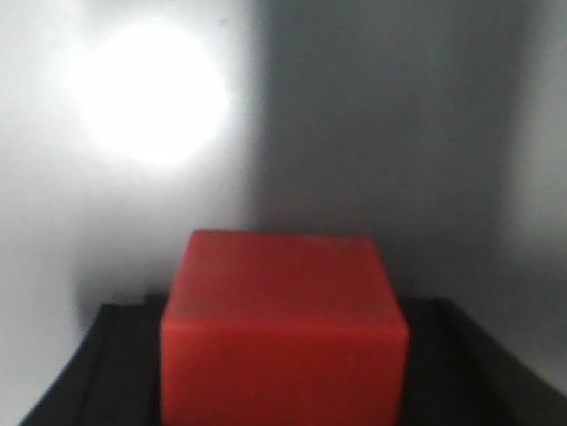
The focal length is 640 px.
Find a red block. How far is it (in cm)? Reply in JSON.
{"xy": [287, 331], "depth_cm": 9.0}
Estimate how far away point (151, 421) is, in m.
0.093
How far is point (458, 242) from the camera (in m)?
0.123
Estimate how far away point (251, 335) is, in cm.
9.0
